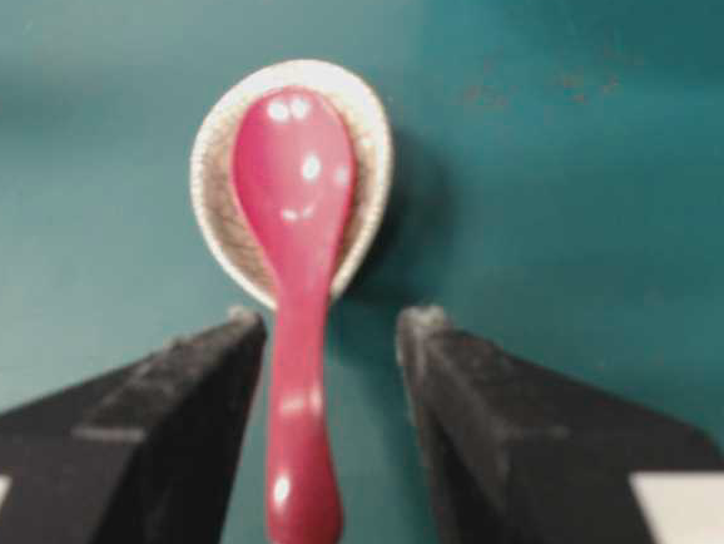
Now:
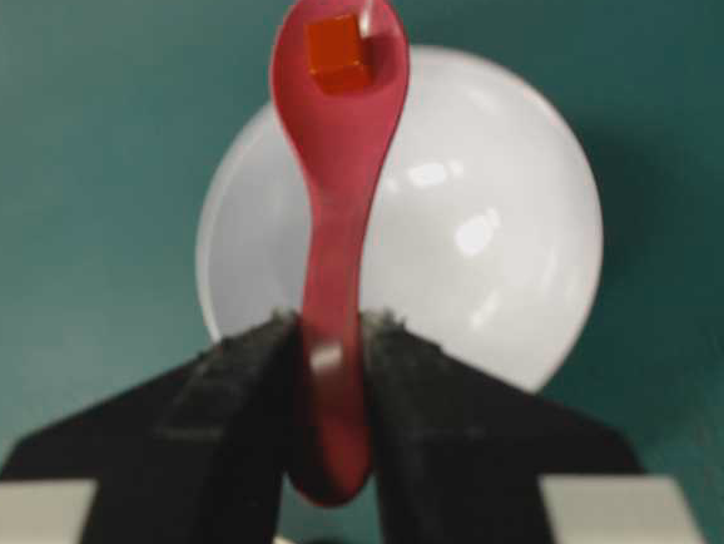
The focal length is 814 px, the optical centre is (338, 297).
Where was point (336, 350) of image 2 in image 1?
moved
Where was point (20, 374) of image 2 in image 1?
out of view
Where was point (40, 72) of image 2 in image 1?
out of view
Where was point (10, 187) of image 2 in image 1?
out of view
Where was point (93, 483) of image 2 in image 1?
on the gripper
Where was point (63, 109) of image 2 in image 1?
out of view
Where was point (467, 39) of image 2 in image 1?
out of view
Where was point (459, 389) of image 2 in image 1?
on the gripper
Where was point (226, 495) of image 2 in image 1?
on the gripper
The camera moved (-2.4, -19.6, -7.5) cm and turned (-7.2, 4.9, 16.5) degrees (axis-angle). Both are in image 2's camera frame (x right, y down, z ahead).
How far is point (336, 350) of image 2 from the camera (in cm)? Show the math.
Same point in image 1: it moved, so can't triangulate
Depth: about 14.0 cm
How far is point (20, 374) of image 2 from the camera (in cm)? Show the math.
Same point in image 1: out of view, so can't triangulate
Depth: about 41.9 cm
